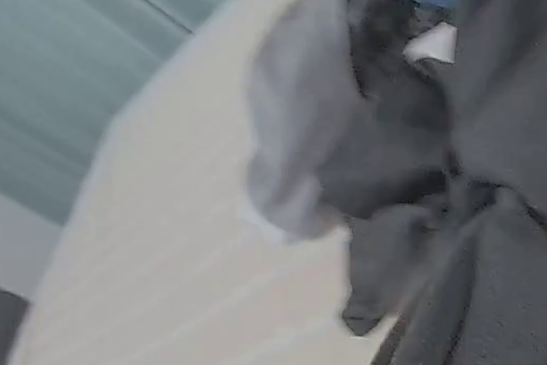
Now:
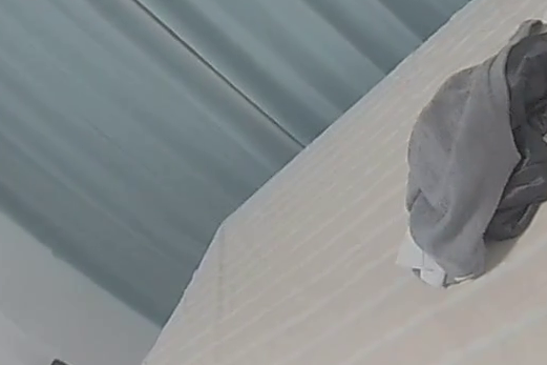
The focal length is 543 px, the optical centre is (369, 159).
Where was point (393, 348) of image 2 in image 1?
[238, 309]
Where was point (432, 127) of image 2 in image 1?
[263, 70]
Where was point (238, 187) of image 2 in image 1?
[129, 82]
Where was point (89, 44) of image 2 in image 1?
out of view
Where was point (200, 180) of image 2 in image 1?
[88, 77]
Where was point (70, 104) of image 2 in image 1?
out of view
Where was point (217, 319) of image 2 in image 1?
[100, 241]
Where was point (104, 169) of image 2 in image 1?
out of view
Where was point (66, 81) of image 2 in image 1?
out of view
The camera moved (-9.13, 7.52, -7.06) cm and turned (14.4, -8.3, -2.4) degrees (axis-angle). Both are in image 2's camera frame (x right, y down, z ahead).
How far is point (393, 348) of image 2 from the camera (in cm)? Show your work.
Same point in image 1: (238, 309)
Lens distortion: small
With the camera's turn undone = (238, 309) rotated by (-14.4, 8.3, 2.4) degrees = (300, 459)
Disparity in y = 459 − 348 = 111 px
Pixels from centre = 459 − 159 = 300 px
Depth = (focal length × move down − pixels from centre × move ahead) / disparity = (543 × 7.52 − 300 × (-7.06)) / 111 = (4083.36 − (-2118)) / 111 = 6201.36 / 111 = 55.9 cm
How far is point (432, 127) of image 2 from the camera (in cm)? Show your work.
Same point in image 1: (263, 70)
Lens distortion: small
With the camera's turn undone = (263, 70) rotated by (-14.4, 8.3, 2.4) degrees = (345, 205)
Disparity in x = 345 − 432 = -87 px
Pixels from centre = 345 − 369 = -24 px
Depth = (focal length × move right − pixels from centre × move ahead) / disparity = (543 × (-9.13) − (-24) × (-7.06)) / (-87) = (-4957.59 − 169.44) / (-87) = -5127.03 / (-87) = 58.9 cm
